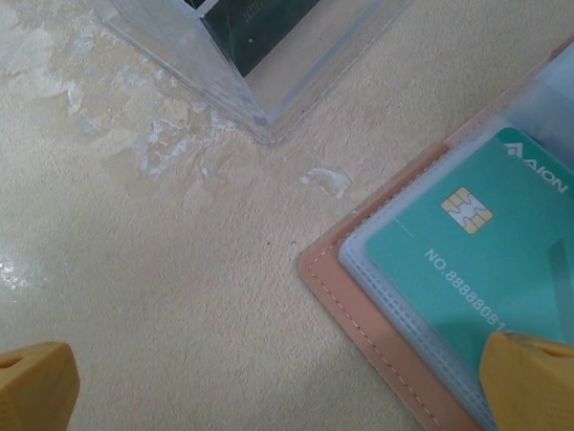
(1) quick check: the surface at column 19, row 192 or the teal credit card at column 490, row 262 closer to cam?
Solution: The teal credit card at column 490, row 262.
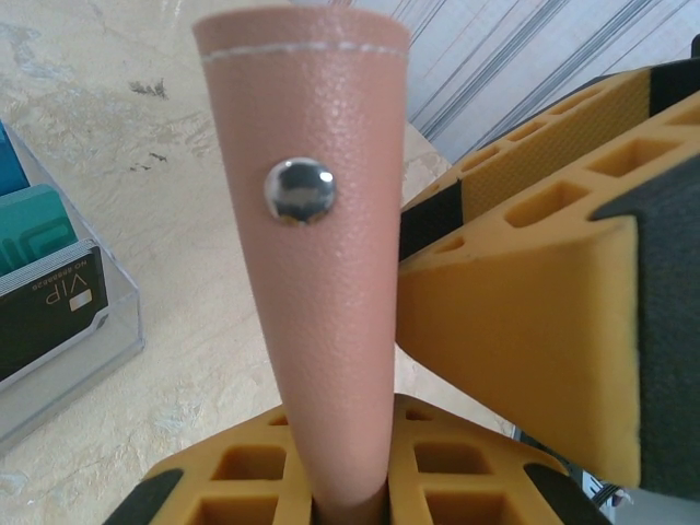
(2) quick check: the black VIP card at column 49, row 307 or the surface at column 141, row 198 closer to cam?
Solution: The black VIP card at column 49, row 307.
